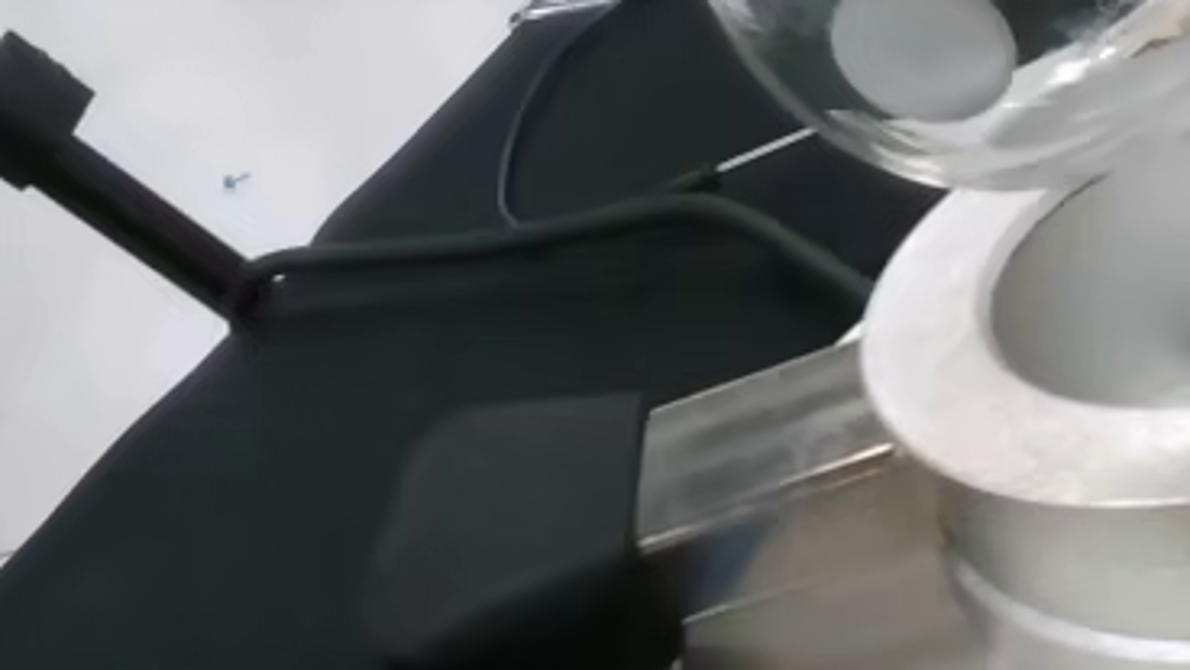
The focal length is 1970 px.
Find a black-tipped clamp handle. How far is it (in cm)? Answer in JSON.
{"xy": [525, 568], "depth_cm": 19.9}
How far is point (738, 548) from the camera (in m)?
0.201
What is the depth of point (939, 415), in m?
0.187
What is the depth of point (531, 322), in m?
0.500
